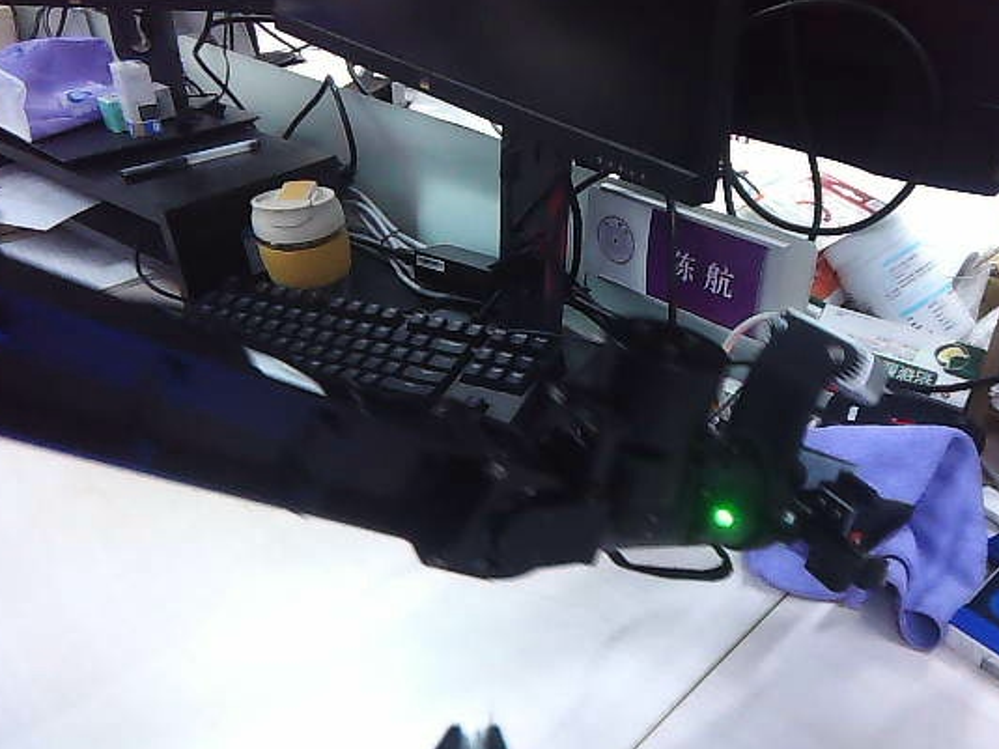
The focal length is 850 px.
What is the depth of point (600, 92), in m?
0.474
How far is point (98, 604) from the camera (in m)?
0.555
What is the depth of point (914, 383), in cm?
65.9
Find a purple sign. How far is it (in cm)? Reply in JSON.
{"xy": [716, 269], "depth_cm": 67.7}
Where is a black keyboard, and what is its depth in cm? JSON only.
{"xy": [421, 357], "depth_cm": 71.0}
